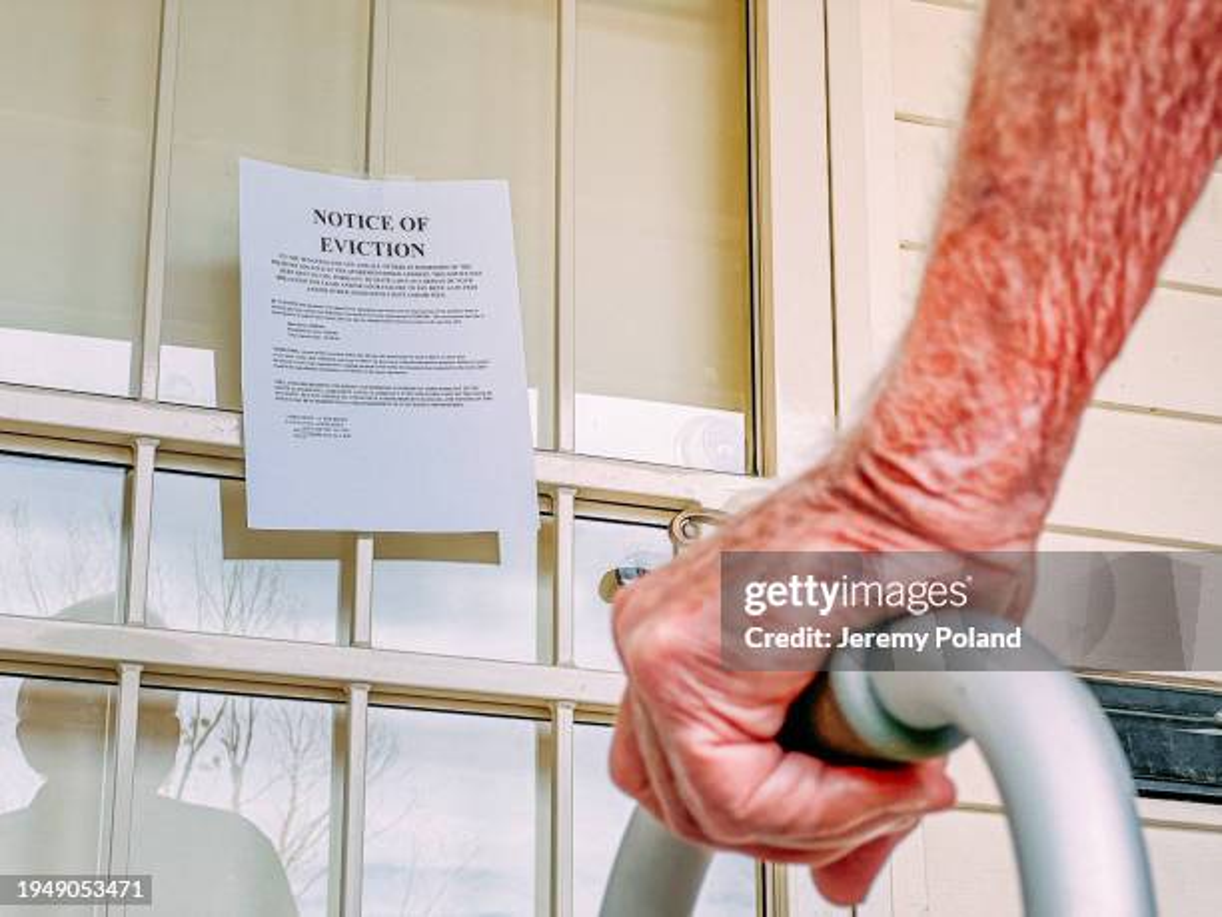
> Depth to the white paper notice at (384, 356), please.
Estimated at 231.0 centimetres.
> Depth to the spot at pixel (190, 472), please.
Estimated at 223.7 centimetres.
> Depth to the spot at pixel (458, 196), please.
Estimated at 240.7 centimetres.
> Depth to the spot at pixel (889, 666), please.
Estimated at 105.9 centimetres.
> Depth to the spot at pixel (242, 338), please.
Estimated at 226.7 centimetres.
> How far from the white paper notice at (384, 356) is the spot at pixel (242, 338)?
roughly 11.2 centimetres
